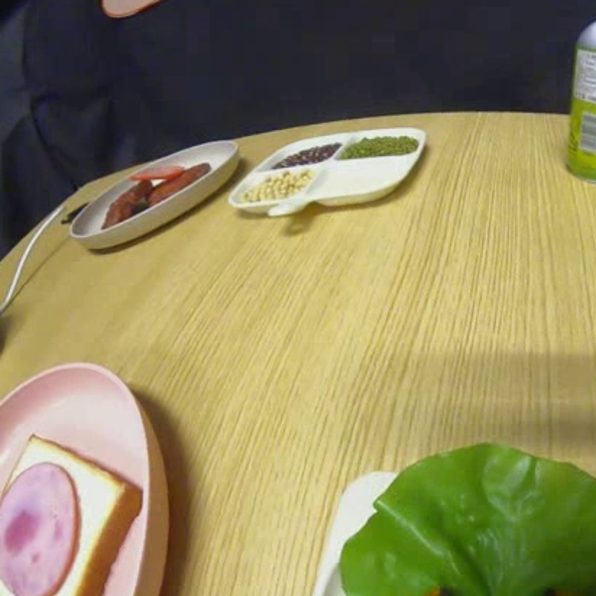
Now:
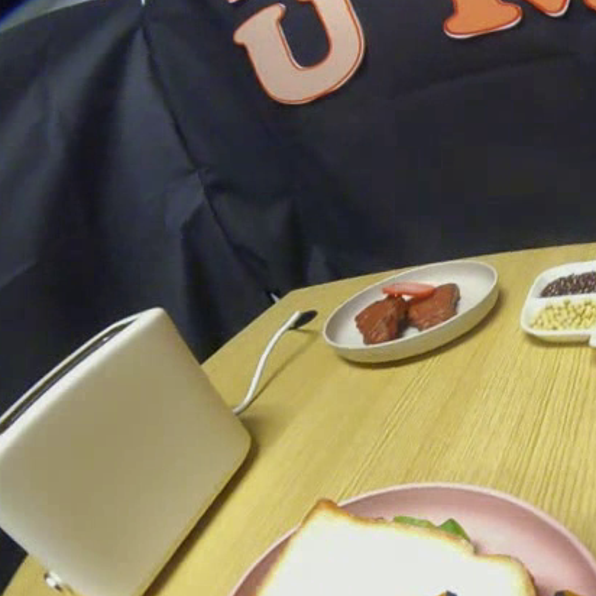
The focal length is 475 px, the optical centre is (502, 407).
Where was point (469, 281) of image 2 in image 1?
[219, 160]
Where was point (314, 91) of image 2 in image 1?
[141, 4]
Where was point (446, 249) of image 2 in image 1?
[232, 130]
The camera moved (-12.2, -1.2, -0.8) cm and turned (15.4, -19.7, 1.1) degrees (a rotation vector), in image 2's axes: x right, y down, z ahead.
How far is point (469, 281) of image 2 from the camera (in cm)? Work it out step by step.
In image 1: (219, 160)
Lens distortion: too large to triangulate
Depth by eye ≈ 55.3 cm
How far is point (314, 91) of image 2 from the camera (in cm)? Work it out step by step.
In image 1: (141, 4)
Lens distortion: too large to triangulate
Depth by eye ≈ 61.7 cm
